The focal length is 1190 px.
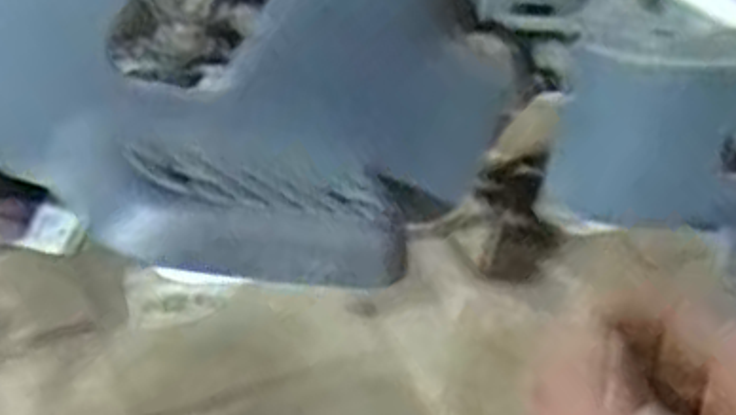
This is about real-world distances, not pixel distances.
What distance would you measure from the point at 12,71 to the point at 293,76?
16.5 centimetres

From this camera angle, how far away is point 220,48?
0.582 metres

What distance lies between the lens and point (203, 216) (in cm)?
51.8

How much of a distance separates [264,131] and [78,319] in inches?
14.09

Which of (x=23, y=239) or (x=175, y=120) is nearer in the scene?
(x=175, y=120)

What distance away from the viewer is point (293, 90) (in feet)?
1.985

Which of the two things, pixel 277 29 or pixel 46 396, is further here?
pixel 46 396

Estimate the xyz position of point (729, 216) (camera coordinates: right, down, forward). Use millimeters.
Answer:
(204, 5, 695)

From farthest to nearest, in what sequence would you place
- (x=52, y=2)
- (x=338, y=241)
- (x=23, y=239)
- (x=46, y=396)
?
(x=23, y=239) > (x=46, y=396) > (x=52, y=2) > (x=338, y=241)

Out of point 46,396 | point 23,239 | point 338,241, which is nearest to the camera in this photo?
point 338,241

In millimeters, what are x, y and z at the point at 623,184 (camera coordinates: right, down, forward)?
(140, -13, 672)

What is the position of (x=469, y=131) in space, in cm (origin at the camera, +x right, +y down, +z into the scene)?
(5.6, -4.2, 67.2)

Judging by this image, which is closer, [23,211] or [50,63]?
[50,63]

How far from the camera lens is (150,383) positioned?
2.842 feet

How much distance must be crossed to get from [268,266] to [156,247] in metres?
0.053

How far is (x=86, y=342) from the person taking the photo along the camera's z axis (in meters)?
0.886

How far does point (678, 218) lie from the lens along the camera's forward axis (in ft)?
2.272

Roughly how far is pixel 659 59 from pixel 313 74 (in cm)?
18.0

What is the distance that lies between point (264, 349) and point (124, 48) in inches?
15.20

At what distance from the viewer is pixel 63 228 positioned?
0.950 meters

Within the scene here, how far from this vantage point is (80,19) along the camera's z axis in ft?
2.124

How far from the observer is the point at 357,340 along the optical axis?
3.002 feet
